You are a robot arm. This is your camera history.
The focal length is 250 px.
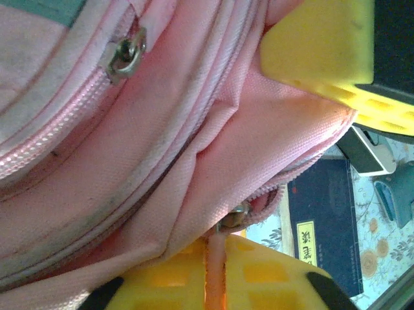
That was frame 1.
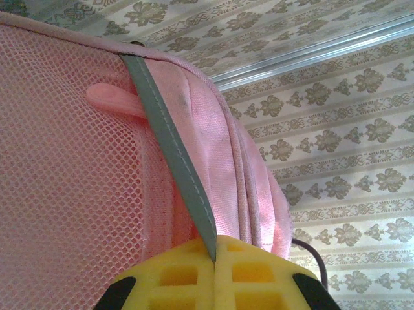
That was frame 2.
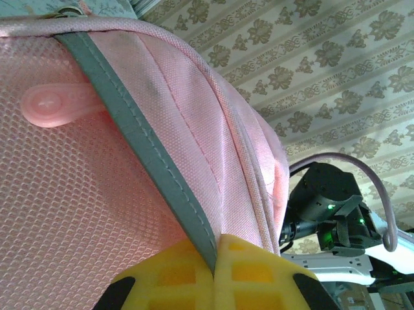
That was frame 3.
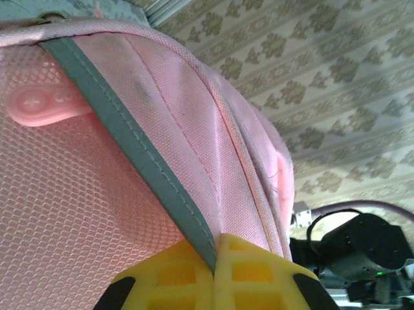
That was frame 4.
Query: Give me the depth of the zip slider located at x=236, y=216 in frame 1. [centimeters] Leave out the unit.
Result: 8
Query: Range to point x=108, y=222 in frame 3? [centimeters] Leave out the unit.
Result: 11
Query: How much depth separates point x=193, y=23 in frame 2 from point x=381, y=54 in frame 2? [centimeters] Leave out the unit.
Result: 21
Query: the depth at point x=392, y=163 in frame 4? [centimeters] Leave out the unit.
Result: 67
